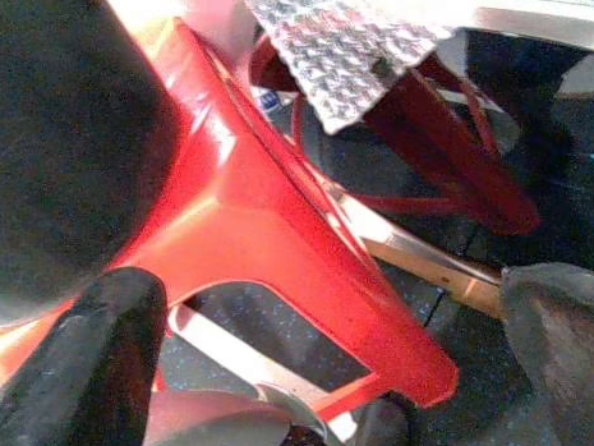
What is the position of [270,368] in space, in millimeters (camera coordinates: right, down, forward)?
(-41, 225, 793)

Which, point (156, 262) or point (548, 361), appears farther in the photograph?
point (156, 262)

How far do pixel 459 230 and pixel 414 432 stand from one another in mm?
274

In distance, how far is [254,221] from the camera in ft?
1.127

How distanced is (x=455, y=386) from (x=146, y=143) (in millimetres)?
501

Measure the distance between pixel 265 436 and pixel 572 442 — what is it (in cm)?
25.9

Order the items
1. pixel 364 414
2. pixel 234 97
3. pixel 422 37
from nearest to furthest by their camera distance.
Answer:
pixel 422 37, pixel 234 97, pixel 364 414

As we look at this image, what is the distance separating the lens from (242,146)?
0.340 meters

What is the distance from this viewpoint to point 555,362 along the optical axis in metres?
0.087

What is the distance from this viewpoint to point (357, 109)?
8.87 inches

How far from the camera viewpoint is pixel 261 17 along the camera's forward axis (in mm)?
223

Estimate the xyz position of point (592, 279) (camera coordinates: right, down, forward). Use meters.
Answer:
(0.046, 0.009, 0.083)

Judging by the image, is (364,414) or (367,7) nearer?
(367,7)

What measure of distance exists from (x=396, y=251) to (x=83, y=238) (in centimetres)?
55.3

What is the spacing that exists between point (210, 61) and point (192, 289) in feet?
0.580

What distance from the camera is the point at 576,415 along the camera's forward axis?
3.21 inches

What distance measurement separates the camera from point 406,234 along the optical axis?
2.510 ft

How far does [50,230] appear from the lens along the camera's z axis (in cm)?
28.4

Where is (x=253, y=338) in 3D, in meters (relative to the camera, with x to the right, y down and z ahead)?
(-0.069, 0.185, 0.830)

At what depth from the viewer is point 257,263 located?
371mm

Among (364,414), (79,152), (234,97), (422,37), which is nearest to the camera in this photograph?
(422,37)

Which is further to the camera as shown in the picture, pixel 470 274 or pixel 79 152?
pixel 470 274

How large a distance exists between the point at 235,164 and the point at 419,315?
0.466 metres
